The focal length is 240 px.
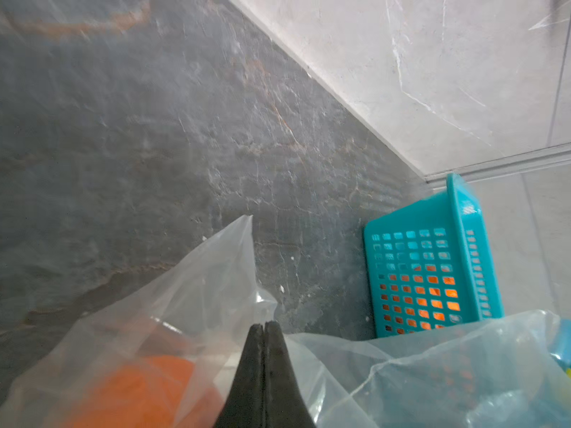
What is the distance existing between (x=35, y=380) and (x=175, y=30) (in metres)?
0.189

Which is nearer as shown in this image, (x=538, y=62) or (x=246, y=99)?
(x=246, y=99)

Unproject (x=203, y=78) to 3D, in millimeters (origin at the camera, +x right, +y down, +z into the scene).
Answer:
(-59, -91, 163)

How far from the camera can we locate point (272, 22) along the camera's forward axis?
0.255 metres

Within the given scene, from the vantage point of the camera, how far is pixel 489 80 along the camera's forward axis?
36.9 centimetres

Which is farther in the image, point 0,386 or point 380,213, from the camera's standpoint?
point 380,213

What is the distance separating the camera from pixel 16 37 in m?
0.091

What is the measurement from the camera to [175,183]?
0.138 m

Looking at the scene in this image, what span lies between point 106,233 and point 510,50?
46.9 centimetres

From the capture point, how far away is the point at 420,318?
0.258 metres

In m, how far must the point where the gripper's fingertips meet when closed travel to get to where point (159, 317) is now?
0.062

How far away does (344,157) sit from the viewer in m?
0.316

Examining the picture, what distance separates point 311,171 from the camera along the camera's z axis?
0.823 feet

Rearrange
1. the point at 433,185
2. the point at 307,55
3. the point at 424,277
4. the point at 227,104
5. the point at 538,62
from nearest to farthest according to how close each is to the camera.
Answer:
the point at 227,104 → the point at 424,277 → the point at 307,55 → the point at 538,62 → the point at 433,185

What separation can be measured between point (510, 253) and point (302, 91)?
68.2cm

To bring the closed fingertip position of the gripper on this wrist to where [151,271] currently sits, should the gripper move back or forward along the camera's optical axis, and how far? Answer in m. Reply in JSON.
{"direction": "forward", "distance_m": 0.025}

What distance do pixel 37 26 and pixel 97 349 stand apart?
0.140 m

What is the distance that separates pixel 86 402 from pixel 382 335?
278 millimetres

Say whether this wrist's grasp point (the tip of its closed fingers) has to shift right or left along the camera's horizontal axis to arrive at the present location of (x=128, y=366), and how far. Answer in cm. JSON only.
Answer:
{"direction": "left", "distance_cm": 6.4}

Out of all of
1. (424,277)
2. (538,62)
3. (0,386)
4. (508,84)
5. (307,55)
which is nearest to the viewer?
(0,386)

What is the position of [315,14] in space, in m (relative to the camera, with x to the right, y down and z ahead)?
(0.031, -0.202, 0.254)

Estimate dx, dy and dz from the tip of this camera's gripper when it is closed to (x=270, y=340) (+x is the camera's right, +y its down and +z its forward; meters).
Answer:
(0.003, -0.006, -0.013)

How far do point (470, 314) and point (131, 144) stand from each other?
28.5 centimetres

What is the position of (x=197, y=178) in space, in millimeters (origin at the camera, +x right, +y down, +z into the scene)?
(-57, -22, 150)

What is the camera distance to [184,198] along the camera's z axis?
0.141 metres

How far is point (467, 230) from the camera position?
1.381 feet

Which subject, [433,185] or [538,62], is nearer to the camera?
[538,62]
